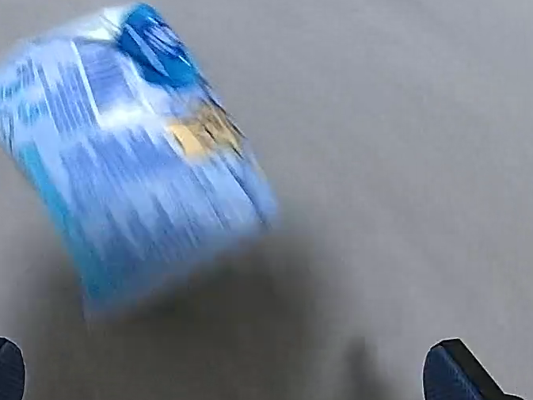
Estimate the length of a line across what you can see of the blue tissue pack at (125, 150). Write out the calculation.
Real size ≈ 6.2 cm
Endpoints: (40, 196), (218, 101)
Size in pixels = √((218 - 40)² + (196 - 101)²) = 202 px
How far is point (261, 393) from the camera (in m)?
0.159
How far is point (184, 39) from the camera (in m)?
0.166
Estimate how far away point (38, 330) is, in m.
0.172
